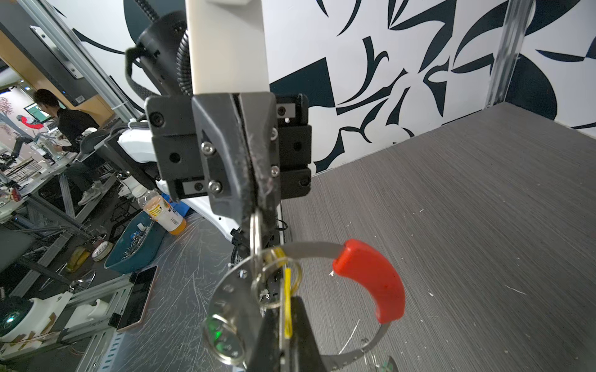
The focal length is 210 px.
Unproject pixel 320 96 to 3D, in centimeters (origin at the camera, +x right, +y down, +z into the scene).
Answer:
(10.6, -25.3, 61.7)

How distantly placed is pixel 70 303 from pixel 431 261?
105.6 cm

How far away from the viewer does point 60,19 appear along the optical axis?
46.4cm

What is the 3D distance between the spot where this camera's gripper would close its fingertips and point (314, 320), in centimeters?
37.3

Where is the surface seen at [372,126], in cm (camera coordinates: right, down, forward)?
(29.2, -19.1, 68.9)

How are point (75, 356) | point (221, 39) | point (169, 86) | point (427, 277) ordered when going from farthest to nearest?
1. point (75, 356)
2. point (427, 277)
3. point (169, 86)
4. point (221, 39)

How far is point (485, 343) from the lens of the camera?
0.997 ft

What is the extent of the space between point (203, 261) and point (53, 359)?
0.482 metres

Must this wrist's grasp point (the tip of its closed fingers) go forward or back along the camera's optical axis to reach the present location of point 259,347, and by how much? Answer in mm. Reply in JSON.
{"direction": "back", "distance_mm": 27}

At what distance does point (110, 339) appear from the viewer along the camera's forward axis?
54.7 cm

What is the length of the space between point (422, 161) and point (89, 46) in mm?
881

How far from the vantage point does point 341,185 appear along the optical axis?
62.1cm

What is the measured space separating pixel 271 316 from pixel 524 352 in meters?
0.426

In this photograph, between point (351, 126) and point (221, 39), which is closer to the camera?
point (221, 39)

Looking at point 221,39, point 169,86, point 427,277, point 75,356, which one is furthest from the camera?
point 75,356

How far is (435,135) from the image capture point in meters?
0.620

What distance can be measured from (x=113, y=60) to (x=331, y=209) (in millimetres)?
660

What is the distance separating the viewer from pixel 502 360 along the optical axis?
0.945 feet

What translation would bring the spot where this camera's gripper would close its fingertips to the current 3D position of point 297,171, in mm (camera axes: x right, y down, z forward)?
(11, -61, 57)

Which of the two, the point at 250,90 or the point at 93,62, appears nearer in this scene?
the point at 250,90

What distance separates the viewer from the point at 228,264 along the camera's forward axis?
568 millimetres

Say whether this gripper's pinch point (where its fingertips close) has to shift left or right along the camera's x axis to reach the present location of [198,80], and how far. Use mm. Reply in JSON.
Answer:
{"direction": "left", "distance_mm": 46}

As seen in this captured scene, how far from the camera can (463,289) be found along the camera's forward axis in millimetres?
355

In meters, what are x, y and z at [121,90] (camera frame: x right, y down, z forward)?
(-0.436, -0.245, 0.560)

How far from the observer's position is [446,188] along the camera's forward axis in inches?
19.34

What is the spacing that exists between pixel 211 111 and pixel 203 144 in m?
0.020
